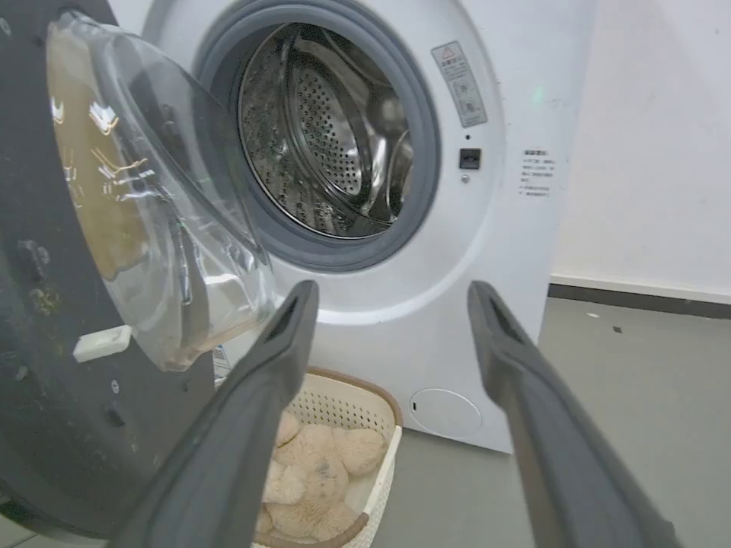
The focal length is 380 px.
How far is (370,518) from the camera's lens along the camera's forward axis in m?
0.419

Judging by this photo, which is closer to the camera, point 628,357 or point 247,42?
point 247,42

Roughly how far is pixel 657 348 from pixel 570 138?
0.695 m

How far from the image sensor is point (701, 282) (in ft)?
2.629

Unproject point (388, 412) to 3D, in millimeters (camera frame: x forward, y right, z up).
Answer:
(543, 34, -202)

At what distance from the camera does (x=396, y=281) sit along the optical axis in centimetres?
50.9

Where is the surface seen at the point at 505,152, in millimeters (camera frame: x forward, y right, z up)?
(363, 140, 121)

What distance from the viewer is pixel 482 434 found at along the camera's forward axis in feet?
1.891

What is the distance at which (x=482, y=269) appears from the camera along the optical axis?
0.433 metres

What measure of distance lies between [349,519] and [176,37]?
651 millimetres

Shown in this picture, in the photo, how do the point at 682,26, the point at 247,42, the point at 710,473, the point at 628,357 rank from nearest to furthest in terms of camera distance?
1. the point at 247,42
2. the point at 710,473
3. the point at 682,26
4. the point at 628,357

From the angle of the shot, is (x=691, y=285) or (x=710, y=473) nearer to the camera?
(x=710, y=473)

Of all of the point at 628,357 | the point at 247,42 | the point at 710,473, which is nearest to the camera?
the point at 247,42

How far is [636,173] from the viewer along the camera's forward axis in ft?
2.459

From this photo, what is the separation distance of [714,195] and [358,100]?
767 millimetres

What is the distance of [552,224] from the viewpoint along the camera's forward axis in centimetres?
37.6

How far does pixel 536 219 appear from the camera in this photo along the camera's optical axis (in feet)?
1.248

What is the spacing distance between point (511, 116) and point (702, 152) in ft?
2.107

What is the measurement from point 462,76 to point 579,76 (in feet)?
0.347

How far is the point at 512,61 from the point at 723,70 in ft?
2.053

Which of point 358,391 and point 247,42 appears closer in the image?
point 247,42

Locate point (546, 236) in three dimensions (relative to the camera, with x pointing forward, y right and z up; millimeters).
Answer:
(384, 191, 40)

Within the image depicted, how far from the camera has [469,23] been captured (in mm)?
329
